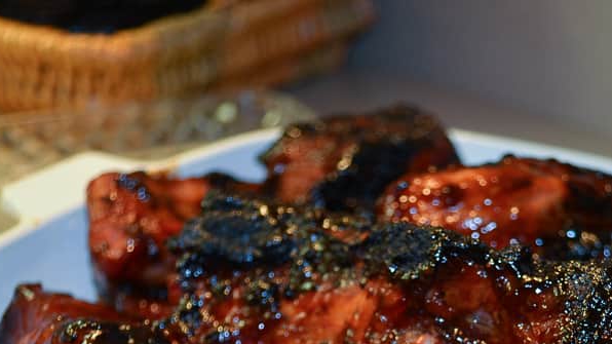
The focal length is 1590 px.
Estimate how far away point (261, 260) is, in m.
0.47
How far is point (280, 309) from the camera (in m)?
0.46
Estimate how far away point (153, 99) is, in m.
0.77
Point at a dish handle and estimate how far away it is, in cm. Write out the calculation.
Position in the image: (54, 180)
Endpoints: (2, 208), (141, 163)
Size in pixels = √((141 − 2)² + (208 − 163)²) = 146 px
True size ≈ 5.2 cm
Distance = focal length × true size ÷ size in pixels = 1590 × 5.2 ÷ 146 = 56.6 cm
